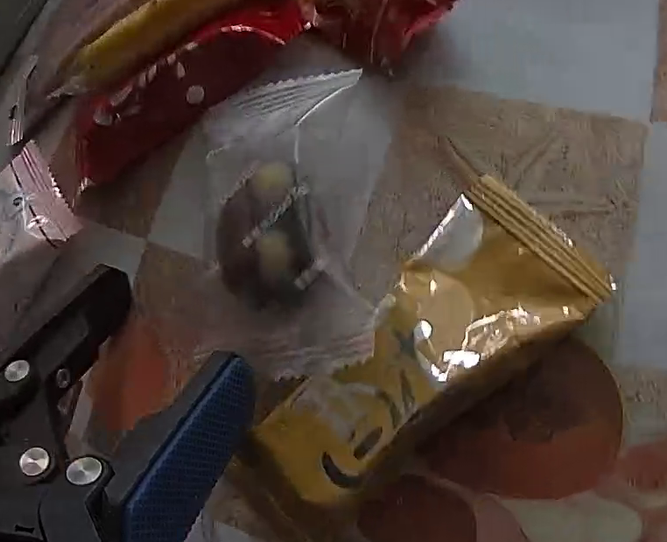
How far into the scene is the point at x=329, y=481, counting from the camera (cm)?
approx. 10.6 centimeters

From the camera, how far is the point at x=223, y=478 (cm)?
approx. 12.7 centimeters

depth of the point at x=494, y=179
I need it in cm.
approx. 12.5 centimeters

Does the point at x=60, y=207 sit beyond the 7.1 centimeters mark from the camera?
yes

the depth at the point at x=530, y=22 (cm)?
approx. 13.4 centimeters

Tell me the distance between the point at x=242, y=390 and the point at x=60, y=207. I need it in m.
approx. 0.096 meters

